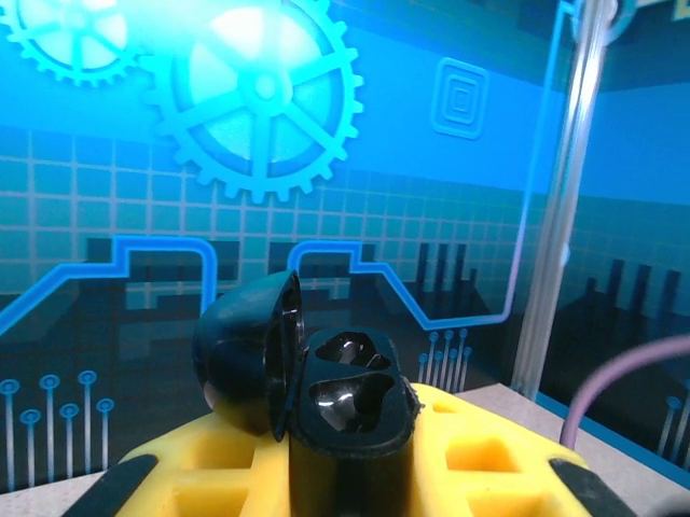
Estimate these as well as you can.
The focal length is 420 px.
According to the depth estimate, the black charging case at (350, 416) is 3.0 in from the camera.
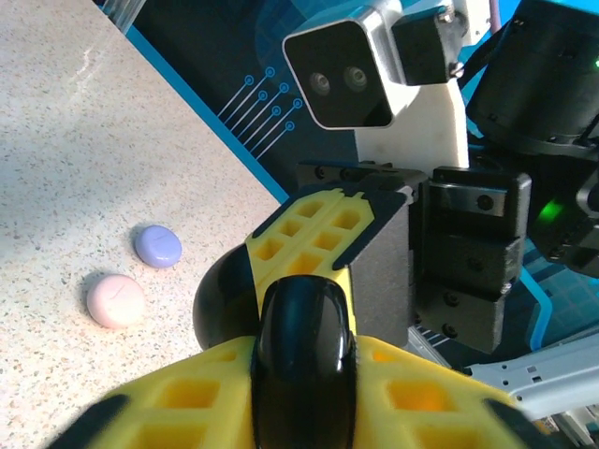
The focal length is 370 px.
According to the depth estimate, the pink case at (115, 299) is 12.2 in from the camera.
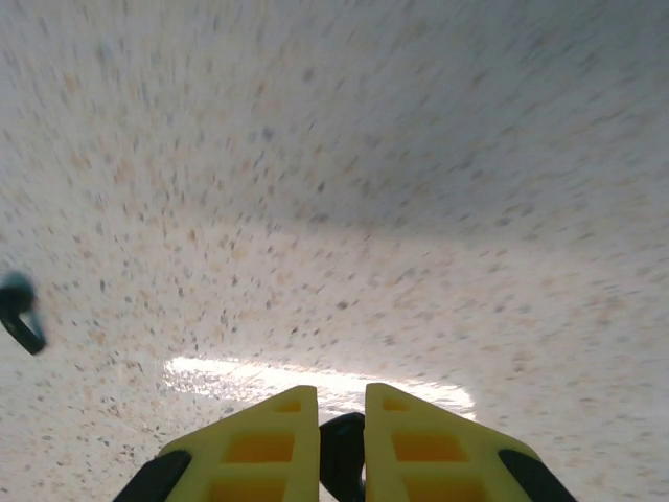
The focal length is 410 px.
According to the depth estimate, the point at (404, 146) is 6.1 in from the camera.
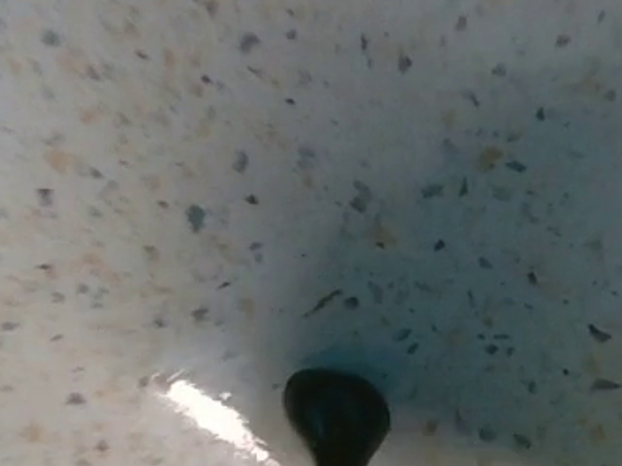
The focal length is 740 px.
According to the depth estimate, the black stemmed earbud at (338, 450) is 4.2 in from the camera.
